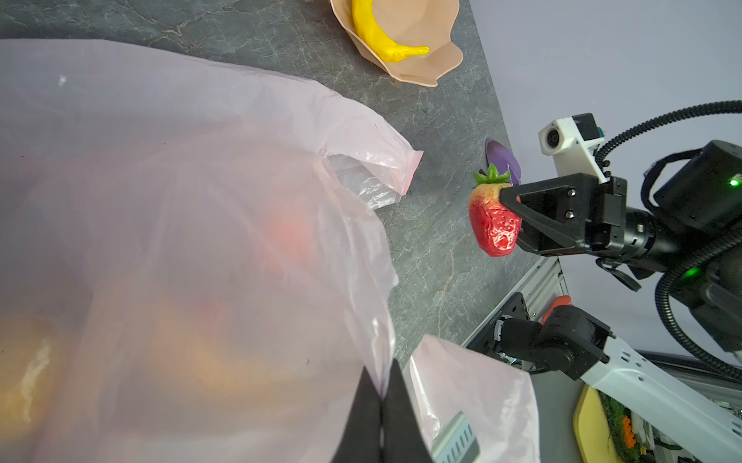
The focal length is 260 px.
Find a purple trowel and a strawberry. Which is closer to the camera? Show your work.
Purple trowel: at (493, 150), depth ≈ 53.4 cm
Strawberry: at (496, 224), depth ≈ 25.1 cm
Depths: 25.1 < 53.4
Closer: strawberry
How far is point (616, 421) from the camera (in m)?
0.685
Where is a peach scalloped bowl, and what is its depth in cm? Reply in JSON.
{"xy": [416, 21], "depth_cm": 40.3}
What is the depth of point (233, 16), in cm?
27.6
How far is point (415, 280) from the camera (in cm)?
37.8
